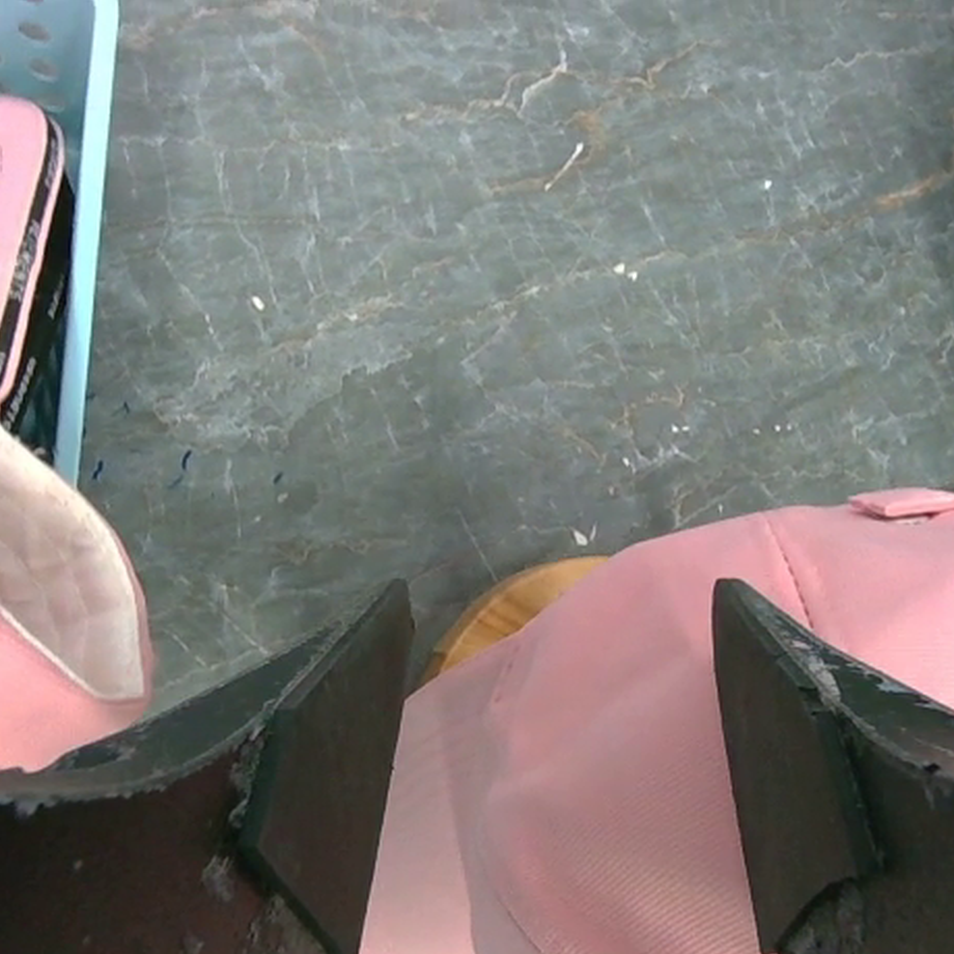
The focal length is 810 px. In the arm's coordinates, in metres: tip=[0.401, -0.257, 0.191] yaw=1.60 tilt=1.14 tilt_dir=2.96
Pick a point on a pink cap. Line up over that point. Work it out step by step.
Pink cap: pixel (560, 853)
Where the gripper would land: (368, 637)
Offset right in the picture ≈ 0.004 m
Offset up in the picture ≈ -0.046 m
Picture right, in the arm's axes = (cos(yaw), sin(yaw)) = (cos(1.60), sin(1.60)) = (-0.029, 1.000)
Picture up, in the arm's axes = (-sin(yaw), cos(yaw)) = (-1.000, -0.029)
Move = offset right × picture right + offset up × picture up = 0.004 × (-0.029, 1.000) + (-0.046) × (-1.000, -0.029) = (0.046, 0.005) m
Target = tip + move = (0.401, -0.257) + (0.046, 0.005) = (0.447, -0.252) m
Distance to move = √(0.046² + 0.005²) = 0.046 m
Lined up already (within 0.02 m)? 0.046 ≥ 0.02, so no
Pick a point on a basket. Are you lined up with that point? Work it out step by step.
Basket: pixel (44, 50)
Where the gripper would land: (368, 637)
Offset right in the picture ≈ -0.116 m
Offset up in the picture ≈ 0.170 m
Picture right, in the arm's axes = (cos(yaw), sin(yaw)) = (cos(1.60), sin(1.60)) = (-0.029, 1.000)
Picture up, in the arm's axes = (-sin(yaw), cos(yaw)) = (-1.000, -0.029)
Move = offset right × picture right + offset up × picture up = -0.116 × (-0.029, 1.000) + 0.170 × (-1.000, -0.029) = (-0.167, -0.121) m
Target = tip + move = (0.401, -0.257) + (-0.167, -0.121) = (0.234, -0.378) m
Distance to move = √((-0.167)² + (-0.121)²) = 0.206 m
Lined up (within 0.02 m)? 0.206 ≥ 0.02, so no
